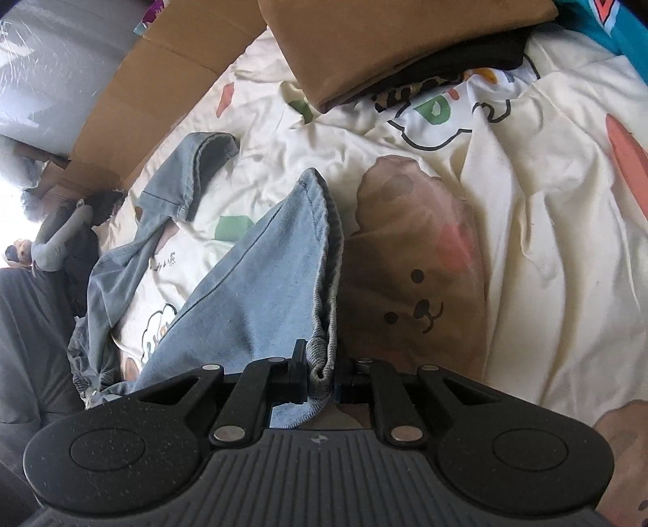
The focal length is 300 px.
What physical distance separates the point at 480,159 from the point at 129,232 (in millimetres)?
687

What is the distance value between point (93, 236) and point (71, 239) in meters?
0.093

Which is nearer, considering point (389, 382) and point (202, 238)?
point (389, 382)

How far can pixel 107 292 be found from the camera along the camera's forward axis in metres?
0.506

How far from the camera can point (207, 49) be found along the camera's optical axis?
44.4 cm

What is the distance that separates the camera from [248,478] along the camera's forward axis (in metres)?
0.044

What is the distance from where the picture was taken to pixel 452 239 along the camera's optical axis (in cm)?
20.4

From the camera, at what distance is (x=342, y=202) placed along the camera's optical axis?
273 mm

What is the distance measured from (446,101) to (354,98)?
0.302ft

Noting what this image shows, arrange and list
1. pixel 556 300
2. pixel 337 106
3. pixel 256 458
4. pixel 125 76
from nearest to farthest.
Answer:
pixel 256 458, pixel 556 300, pixel 337 106, pixel 125 76

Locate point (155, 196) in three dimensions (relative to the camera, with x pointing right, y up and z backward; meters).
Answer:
(-0.270, 0.126, -0.430)

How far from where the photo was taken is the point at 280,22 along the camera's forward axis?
0.240 meters

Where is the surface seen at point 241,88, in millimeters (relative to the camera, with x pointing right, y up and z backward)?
(-133, 312, -428)

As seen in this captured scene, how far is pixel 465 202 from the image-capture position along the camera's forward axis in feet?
0.652

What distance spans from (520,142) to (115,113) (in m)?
0.820

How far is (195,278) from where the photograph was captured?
0.394m

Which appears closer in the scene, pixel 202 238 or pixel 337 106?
pixel 337 106
